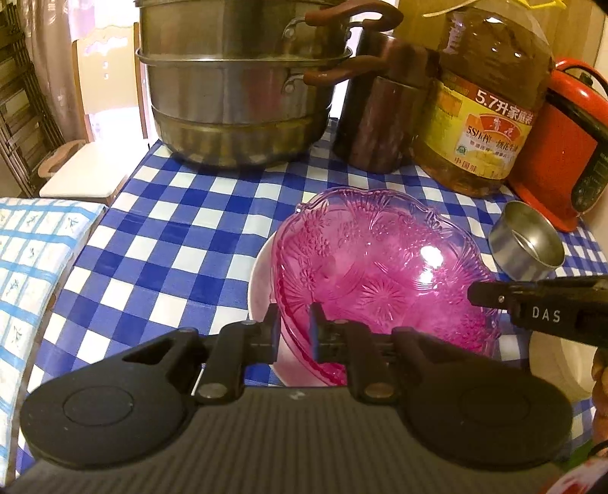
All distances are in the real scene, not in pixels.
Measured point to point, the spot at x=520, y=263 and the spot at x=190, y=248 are 365 mm apart.
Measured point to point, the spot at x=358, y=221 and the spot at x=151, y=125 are 1147 mm apart.
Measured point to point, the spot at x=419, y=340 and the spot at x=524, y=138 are 380 mm apart.
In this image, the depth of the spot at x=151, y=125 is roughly 1041 mm.
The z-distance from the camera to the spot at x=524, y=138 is 280 mm.
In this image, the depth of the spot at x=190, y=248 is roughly 263 mm.
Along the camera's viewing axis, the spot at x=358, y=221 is 258 mm out.
